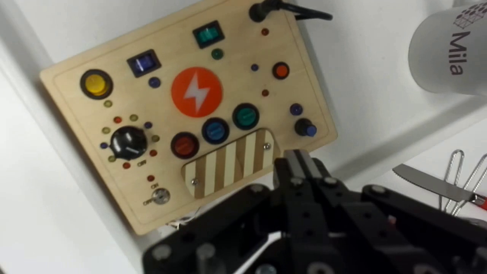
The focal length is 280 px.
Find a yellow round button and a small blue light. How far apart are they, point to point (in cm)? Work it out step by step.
Yellow round button: pixel (95, 83), depth: about 20.5 cm
Small blue light: pixel (154, 81), depth: about 21.1 cm
Difference in the image plane: about 4.2 cm
Depth difference = 21.1 - 20.5 = 0.6 cm
Total distance = sqrt(difference in the image plane^2 + depth difference^2) = sqrt(4.2^2 + 0.6^2) = 4.2 cm
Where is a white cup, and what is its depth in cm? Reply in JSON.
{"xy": [449, 42], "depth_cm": 22.7}
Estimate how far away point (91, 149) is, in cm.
21.4
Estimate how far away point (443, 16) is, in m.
0.25
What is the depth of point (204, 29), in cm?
21.0
